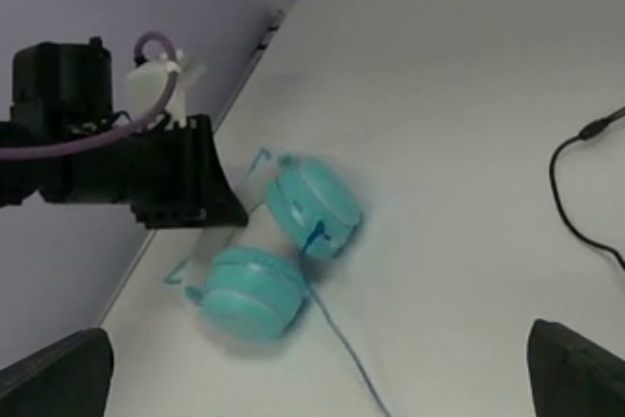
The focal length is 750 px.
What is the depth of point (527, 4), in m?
0.66
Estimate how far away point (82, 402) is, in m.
0.13
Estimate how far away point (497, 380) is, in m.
0.48
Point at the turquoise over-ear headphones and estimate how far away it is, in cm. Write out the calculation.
Location: (250, 296)
Endpoints: (220, 328), (328, 166)
Span in pixels = √((328 - 220)² + (328 - 166)²) = 195 px
True span ≈ 15.8 cm
Distance from the camera = focal length · true span / span in pixels = 750 · 15.8 / 195 = 60.8 cm
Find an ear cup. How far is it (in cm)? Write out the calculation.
Location: (309, 194)
Endpoints: (279, 173), (347, 241)
Span in pixels = √((347 - 279)² + (241 - 173)²) = 96 px
True span ≈ 7.9 cm
Distance from the camera = focal length · true span / span in pixels = 750 · 7.9 / 96 = 61.7 cm
